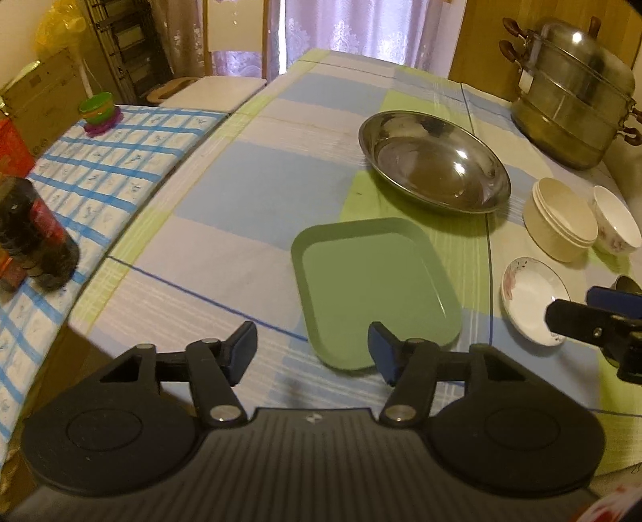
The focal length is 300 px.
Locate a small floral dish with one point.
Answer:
(530, 299)

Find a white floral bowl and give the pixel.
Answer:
[616, 221]

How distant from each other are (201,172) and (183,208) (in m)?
0.06

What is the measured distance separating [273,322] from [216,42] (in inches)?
62.71

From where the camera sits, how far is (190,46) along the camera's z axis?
5.194 ft

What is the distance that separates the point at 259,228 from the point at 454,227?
22.2 centimetres

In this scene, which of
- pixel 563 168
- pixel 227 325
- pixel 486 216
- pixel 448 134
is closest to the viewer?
pixel 227 325

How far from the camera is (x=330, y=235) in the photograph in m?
0.30

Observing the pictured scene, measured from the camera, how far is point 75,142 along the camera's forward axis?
91.6cm

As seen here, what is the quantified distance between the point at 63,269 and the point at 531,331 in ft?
2.91

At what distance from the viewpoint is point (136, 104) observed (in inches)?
61.93

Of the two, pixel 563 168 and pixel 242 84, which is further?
pixel 242 84

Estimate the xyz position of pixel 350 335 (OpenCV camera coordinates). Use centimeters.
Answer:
(3.1, 6.8, 24.2)

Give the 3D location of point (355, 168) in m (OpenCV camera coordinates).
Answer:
(0.054, -0.109, 0.369)

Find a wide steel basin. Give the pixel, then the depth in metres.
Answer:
(433,161), 0.389 metres

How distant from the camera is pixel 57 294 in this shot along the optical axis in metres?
0.53

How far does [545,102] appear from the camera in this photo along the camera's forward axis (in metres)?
0.39

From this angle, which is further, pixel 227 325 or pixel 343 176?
pixel 343 176

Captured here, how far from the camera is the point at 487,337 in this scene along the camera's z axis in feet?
0.80

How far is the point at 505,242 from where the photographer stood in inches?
12.29

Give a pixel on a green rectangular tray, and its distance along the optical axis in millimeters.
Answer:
(373,289), 269 millimeters

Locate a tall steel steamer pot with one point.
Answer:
(578, 92)
